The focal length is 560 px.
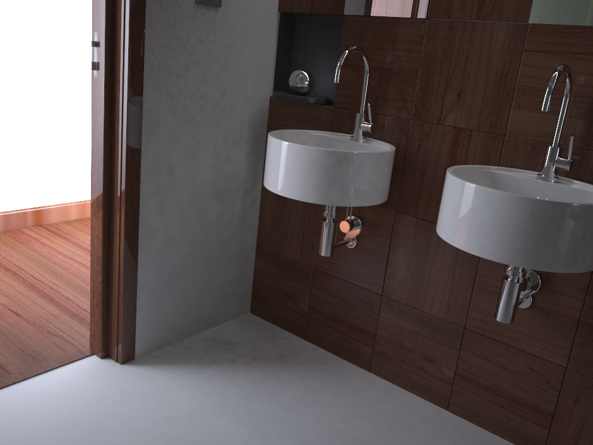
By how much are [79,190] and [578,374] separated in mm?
2886

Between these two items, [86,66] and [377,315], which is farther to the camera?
[86,66]

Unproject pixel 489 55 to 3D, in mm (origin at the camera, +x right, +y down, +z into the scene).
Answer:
(573, -496, 1666)

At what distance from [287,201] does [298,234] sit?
0.46 feet

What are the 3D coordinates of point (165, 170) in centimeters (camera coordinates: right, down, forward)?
(-45, -18, 192)

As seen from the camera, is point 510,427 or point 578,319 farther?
point 510,427

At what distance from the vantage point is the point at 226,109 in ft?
6.77

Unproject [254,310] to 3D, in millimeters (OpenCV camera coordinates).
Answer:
(-185, 389, 2477)

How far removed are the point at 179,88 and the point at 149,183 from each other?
1.10 ft

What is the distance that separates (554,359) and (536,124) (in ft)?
2.29

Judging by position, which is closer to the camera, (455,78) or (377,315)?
(455,78)

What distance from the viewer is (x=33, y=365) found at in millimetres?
1920

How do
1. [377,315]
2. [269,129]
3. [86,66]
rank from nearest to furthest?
[377,315], [269,129], [86,66]

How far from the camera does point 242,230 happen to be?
2315mm

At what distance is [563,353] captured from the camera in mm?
1672

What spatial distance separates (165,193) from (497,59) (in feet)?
3.78

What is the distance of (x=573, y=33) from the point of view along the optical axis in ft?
4.98

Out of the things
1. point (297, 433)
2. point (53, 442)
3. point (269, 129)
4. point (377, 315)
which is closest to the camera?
point (53, 442)

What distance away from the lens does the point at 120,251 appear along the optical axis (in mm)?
1881

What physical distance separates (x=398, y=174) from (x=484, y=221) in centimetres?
62

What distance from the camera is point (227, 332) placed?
2310 mm

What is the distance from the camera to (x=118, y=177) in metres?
1.82

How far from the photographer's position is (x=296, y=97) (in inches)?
79.8
